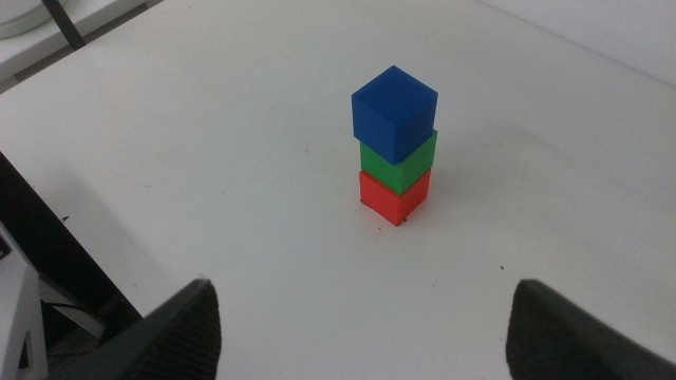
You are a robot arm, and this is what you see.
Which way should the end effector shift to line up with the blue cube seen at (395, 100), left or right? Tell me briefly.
From the hand's current position, the blue cube seen at (395, 100) is to the right.
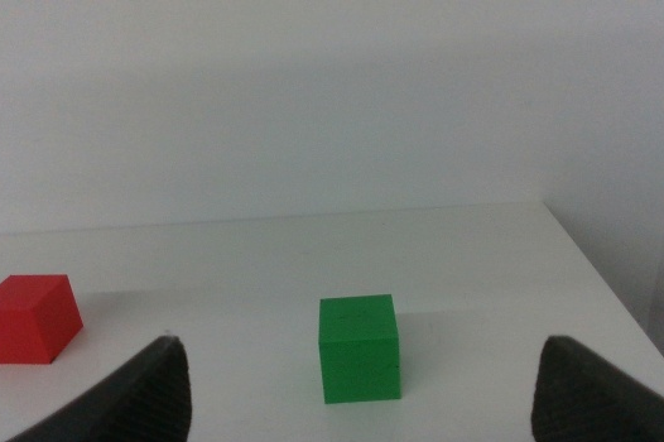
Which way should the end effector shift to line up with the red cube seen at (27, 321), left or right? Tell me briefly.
From the hand's current position, the red cube seen at (27, 321) is to the left.
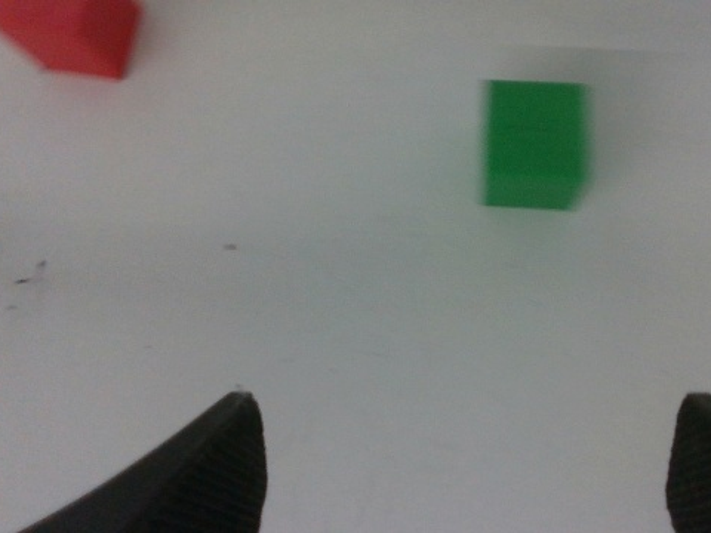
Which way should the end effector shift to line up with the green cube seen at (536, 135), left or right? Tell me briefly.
From the hand's current position, the green cube seen at (536, 135) is to the right.
